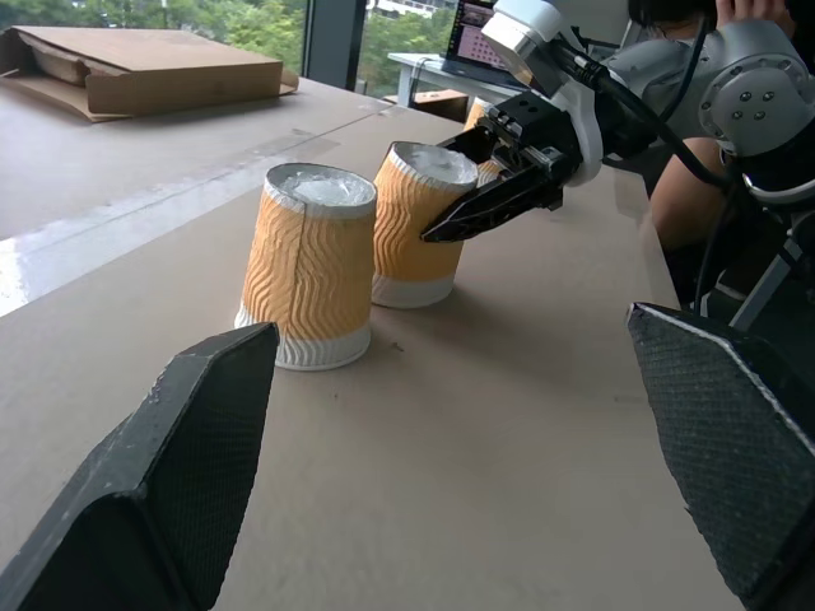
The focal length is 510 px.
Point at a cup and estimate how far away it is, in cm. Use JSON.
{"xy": [310, 270], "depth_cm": 21.6}
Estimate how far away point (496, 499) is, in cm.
19.6
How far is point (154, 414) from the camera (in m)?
0.064
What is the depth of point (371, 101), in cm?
72.6
